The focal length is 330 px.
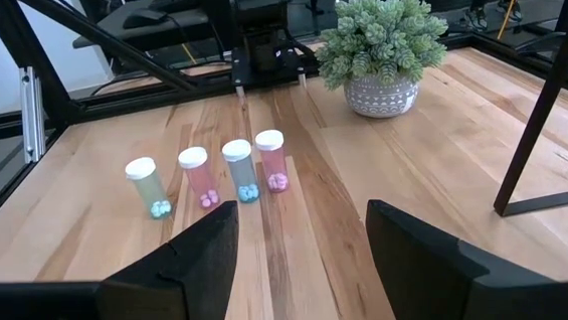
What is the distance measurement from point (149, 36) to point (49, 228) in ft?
2.039

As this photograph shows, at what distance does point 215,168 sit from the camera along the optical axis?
0.388m

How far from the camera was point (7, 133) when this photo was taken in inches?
21.29

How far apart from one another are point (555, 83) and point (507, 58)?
1.237 ft

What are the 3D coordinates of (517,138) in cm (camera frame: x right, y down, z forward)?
(25.2, -2.3, 35.4)

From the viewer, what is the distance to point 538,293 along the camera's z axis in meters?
0.046

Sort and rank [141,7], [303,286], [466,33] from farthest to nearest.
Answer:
[141,7] > [466,33] > [303,286]

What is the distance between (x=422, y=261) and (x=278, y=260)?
0.207m

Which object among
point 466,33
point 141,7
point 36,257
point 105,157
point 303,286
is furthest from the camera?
point 141,7

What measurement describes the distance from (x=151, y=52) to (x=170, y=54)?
0.198 feet

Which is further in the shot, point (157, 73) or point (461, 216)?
point (157, 73)

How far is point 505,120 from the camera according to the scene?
0.384 m

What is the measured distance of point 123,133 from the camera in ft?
1.636

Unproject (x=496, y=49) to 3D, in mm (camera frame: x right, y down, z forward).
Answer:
(343, -178, 528)

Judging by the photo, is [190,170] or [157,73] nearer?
[190,170]

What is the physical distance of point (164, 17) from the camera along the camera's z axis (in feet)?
2.705

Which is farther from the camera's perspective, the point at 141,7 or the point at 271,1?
the point at 141,7

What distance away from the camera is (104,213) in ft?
1.138

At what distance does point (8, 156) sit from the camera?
0.486 metres

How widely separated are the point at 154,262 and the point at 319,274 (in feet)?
0.680

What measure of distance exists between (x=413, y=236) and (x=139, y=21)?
924 mm

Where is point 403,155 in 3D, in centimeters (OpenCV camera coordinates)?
(13.0, -0.5, 35.8)

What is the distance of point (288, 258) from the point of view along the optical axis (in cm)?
26.9
